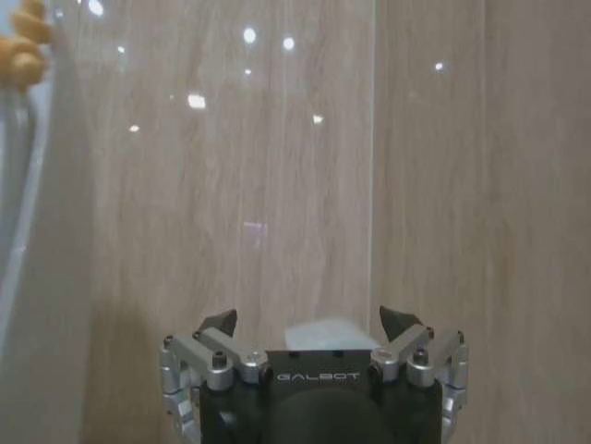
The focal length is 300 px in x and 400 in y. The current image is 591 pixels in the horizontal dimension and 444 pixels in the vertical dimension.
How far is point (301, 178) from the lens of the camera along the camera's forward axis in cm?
58.6

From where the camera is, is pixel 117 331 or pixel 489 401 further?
pixel 117 331

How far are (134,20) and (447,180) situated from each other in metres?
0.599

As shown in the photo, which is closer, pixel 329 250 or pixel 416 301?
pixel 416 301

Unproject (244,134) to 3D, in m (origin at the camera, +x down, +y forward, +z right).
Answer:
(-0.133, 0.579, -0.104)

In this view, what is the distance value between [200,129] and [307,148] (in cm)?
20.7

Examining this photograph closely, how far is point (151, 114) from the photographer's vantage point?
55.9cm

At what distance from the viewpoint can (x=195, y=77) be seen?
579mm

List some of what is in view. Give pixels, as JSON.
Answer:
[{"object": "box", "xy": [319, 334]}]

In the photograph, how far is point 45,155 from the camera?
0.456 ft

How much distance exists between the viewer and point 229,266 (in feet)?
1.807

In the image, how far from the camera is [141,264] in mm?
532

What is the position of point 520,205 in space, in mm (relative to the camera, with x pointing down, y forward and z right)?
(-14, 271, 204)

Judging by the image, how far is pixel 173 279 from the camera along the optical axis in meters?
0.536

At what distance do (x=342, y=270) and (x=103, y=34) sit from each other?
564 millimetres

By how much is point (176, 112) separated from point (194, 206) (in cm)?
14.1

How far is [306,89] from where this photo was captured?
1.986 ft

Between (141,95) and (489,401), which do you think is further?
(141,95)
